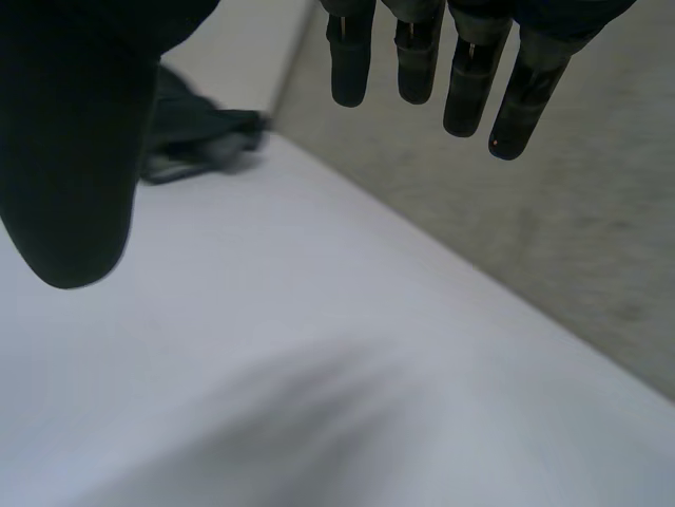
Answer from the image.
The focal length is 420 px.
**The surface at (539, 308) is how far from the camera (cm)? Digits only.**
64.1

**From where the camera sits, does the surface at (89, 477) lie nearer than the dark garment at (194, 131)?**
Yep.

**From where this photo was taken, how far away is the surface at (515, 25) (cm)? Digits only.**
63.1

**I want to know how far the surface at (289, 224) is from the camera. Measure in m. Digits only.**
0.508

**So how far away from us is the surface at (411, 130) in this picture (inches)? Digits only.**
29.5

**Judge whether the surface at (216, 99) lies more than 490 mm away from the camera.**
Yep.

